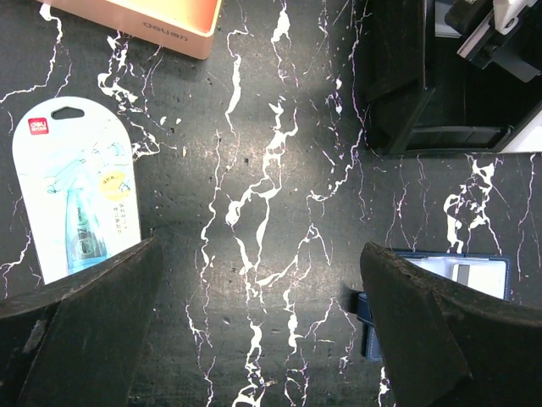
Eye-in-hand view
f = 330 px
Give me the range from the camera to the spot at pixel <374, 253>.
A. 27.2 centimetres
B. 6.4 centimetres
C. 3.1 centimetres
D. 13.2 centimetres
D

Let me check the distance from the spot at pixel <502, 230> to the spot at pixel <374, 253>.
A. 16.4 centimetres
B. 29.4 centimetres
B

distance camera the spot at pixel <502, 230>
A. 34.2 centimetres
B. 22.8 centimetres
A

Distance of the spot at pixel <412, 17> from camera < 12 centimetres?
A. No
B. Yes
A

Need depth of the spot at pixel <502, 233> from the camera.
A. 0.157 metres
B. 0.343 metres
B

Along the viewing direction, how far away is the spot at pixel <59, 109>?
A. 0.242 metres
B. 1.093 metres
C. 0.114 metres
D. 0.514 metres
A

